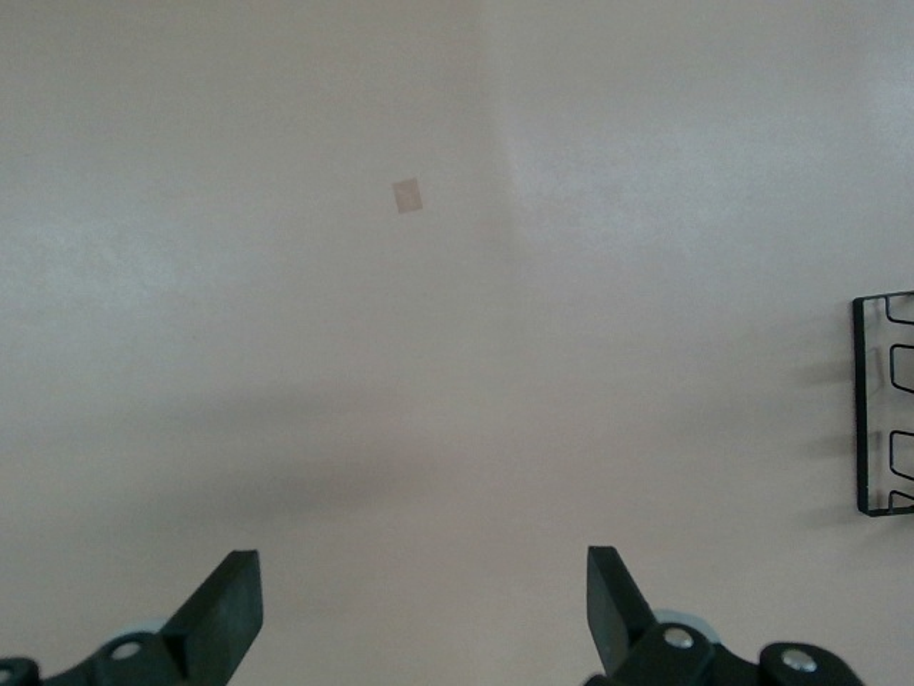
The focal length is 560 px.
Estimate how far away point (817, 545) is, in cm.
58.0
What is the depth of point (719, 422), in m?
0.564
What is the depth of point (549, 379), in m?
0.557
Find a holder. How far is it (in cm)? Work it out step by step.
Location: (884, 408)
Opposite edges: (882, 295), (882, 515)
Apparent size = 515 - 295 = 220 px
Physical size: about 22.9 cm
Distance from the camera = focal length * physical size / apparent size = 560 * 22.9 / 220 = 58.3 cm
